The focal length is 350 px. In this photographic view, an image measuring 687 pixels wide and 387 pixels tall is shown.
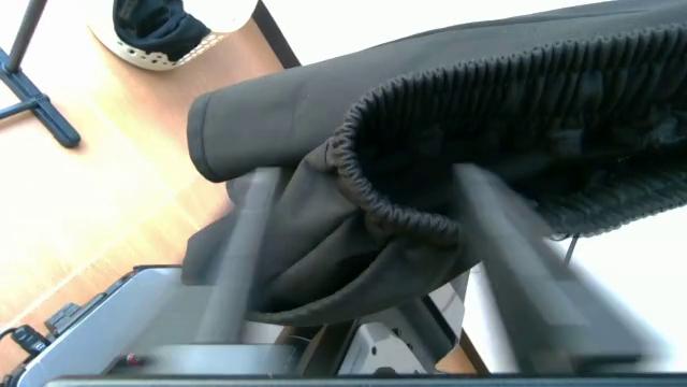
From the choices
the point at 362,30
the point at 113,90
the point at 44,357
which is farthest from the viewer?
the point at 362,30

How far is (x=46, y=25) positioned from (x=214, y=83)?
49.4 cm

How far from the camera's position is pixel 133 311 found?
2.226ft

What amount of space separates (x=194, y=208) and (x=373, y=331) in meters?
0.941

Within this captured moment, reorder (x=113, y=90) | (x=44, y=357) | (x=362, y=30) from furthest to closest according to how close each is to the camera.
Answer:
(x=362, y=30) > (x=113, y=90) > (x=44, y=357)

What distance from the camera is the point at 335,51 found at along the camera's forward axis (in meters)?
1.463

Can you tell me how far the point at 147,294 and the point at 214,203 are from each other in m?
0.513

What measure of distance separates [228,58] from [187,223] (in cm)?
70.0

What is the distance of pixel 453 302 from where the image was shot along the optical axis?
46.2cm

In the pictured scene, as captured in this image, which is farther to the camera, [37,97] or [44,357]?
[37,97]

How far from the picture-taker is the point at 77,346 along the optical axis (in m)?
0.611

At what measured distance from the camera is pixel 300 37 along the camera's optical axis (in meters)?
1.521

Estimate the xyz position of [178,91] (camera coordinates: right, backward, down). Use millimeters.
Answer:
(-555, -1198, -349)

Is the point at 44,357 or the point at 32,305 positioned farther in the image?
the point at 32,305

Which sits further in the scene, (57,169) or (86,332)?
(57,169)

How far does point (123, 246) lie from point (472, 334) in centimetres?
187.3

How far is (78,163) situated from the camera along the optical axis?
0.923 metres

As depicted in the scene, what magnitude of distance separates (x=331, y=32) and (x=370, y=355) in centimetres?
138.0

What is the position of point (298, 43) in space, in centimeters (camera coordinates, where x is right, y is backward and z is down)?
(-18.1, -154.0, -66.2)

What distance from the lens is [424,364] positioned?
0.401 metres

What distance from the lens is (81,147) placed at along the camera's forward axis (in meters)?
0.937

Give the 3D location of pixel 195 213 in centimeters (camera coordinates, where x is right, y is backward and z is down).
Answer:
(-47.1, -113.9, 6.5)

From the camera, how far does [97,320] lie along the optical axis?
25.38 inches
